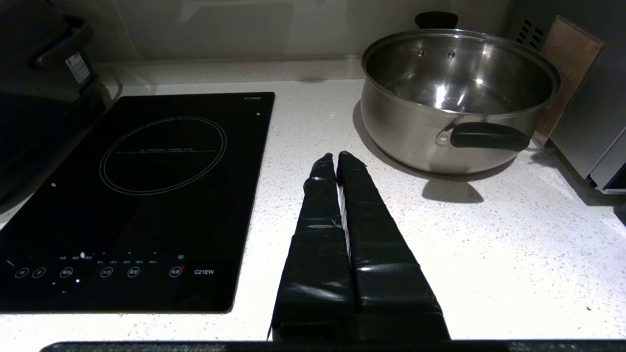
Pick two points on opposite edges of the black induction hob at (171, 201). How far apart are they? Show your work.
Physical size ≈ 28.3 cm
Opposite edges: (27, 201), (253, 201)
Size in pixels = 253 − 27 = 226 px
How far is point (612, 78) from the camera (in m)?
0.312
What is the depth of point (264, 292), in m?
0.293
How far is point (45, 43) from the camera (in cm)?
43.0
